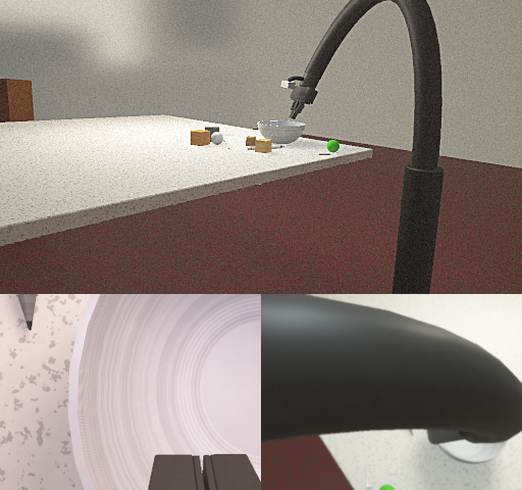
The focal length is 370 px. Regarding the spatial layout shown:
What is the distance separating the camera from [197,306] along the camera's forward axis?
0.176 m

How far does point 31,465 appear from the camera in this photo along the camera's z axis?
19.7 cm

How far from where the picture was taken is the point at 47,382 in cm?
19.5

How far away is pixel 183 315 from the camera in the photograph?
0.175 m

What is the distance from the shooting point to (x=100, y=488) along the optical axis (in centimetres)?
13.0

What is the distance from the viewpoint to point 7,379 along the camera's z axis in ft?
0.643
